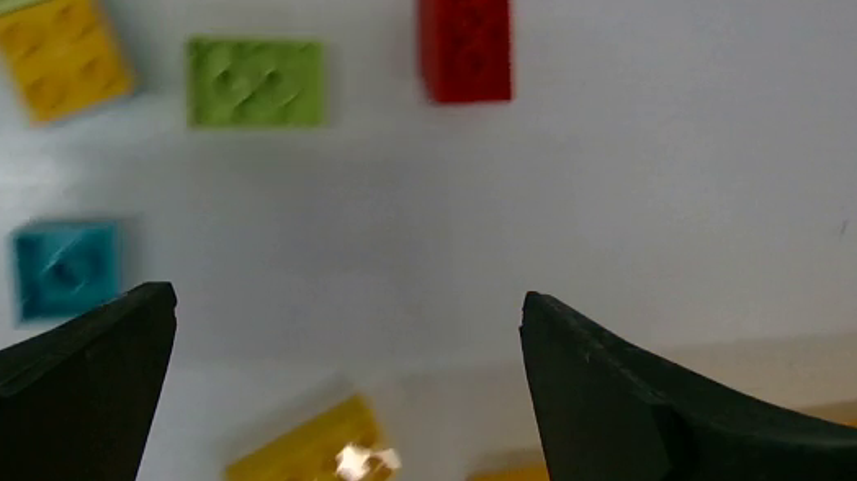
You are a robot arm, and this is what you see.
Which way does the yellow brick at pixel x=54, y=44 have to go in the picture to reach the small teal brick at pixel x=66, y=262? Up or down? down
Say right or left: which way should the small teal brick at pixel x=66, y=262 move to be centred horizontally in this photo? right
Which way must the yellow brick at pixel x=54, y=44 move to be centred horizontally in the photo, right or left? right
